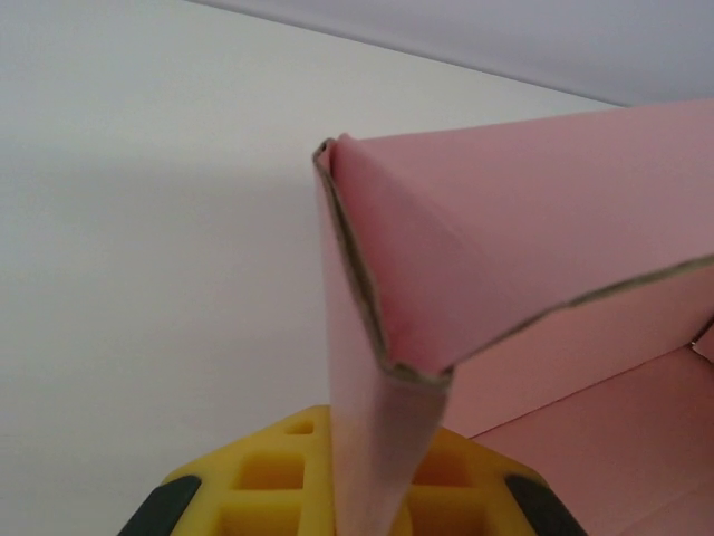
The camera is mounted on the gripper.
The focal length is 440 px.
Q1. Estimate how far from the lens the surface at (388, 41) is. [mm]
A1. The surface at (388, 41) sits about 471 mm away.

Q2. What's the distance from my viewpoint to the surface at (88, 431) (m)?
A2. Maybe 0.193 m.

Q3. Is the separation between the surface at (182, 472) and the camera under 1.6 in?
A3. No.

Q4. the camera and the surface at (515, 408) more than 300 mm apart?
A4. No.

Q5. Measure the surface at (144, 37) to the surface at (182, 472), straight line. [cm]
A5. Best guess: 37.7 cm.

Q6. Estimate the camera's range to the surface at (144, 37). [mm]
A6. Roughly 343 mm.

